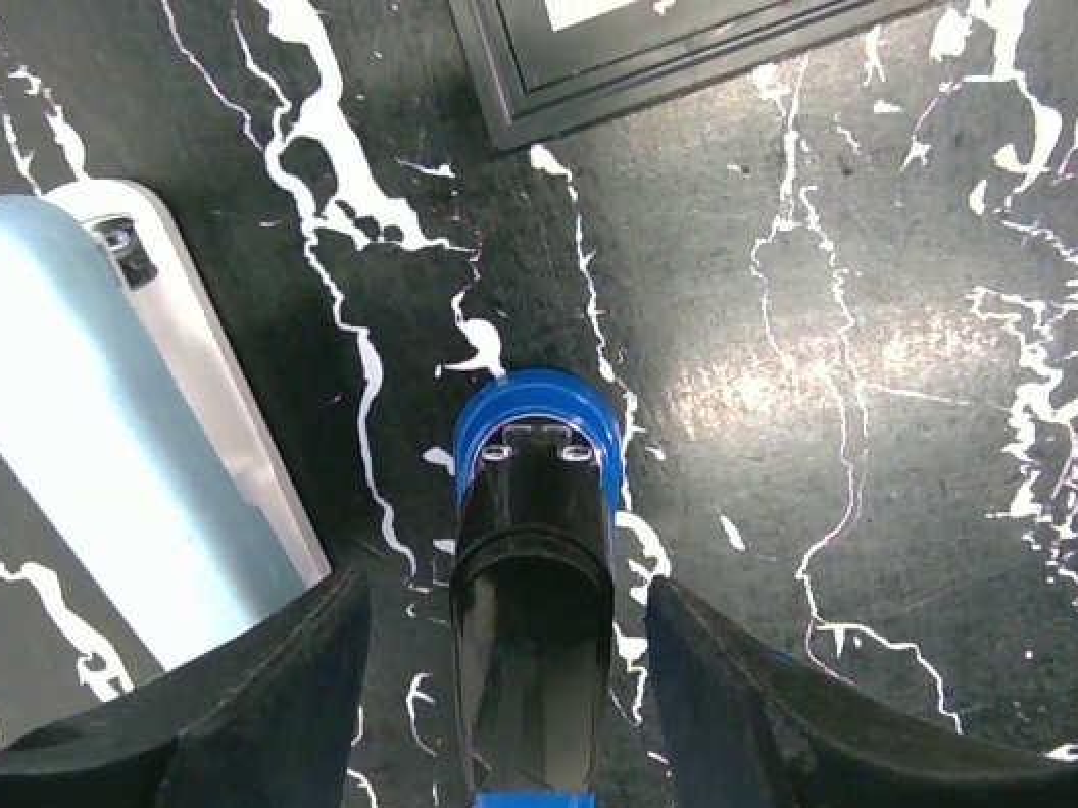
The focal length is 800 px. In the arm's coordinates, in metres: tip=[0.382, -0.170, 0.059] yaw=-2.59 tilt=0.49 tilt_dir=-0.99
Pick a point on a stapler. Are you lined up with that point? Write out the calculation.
Stapler: pixel (531, 511)
Going straight down, the gripper lands at: (505, 593)
Offset right in the picture ~ 0.005 m
Offset up in the picture ~ 0.019 m
Picture right, in the arm's axes = (cos(yaw), sin(yaw)) = (cos(-2.59), sin(-2.59)) = (-0.852, -0.524)
Picture up, in the arm's axes = (-sin(yaw), cos(yaw)) = (0.524, -0.852)
Move = offset right * picture right + offset up * picture up = 0.005 * (-0.852, -0.524) + 0.019 * (0.524, -0.852) = (0.006, -0.019) m
Goal = tip + move = (0.382, -0.170) + (0.006, -0.019) = (0.388, -0.189) m
Length of the move = sqrt(0.006**2 + (-0.019)**2) = 0.01992 m
Lined up (within 0.02 m)? 0.01992 < 0.02, so yes
